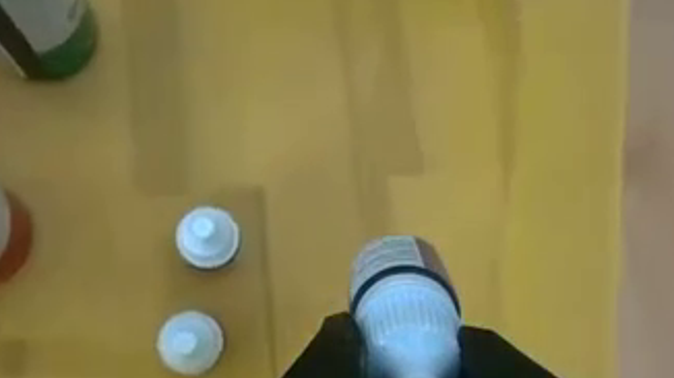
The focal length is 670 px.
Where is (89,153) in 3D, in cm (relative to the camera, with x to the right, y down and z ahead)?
(-8.3, -1.1, 22.9)

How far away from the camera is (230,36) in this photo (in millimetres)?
244

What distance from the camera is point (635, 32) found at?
0.266m

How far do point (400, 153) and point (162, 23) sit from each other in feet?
0.315

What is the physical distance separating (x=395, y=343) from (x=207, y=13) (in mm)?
181

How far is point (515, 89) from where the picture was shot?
25.4 centimetres

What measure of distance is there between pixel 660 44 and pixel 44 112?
23.2 cm

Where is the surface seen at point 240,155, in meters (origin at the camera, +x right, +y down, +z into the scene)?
(-0.033, -0.011, 0.235)

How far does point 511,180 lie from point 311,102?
0.258 ft

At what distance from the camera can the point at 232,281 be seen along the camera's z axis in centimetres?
22.5

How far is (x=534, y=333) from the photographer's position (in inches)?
9.18

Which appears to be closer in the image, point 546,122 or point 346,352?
point 346,352

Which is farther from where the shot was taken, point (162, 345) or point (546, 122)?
point (546, 122)

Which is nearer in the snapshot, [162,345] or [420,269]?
[420,269]

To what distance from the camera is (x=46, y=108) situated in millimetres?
230

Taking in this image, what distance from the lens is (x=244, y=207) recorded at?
0.759ft

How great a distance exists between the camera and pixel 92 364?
8.42 inches
